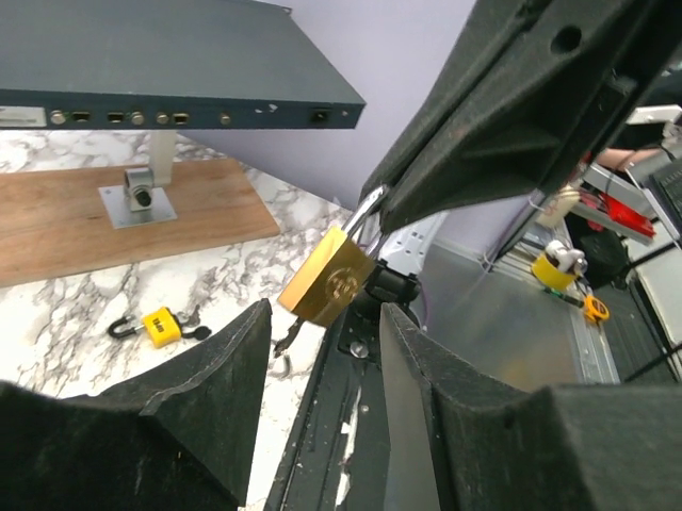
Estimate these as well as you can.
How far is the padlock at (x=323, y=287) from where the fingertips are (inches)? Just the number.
0.5
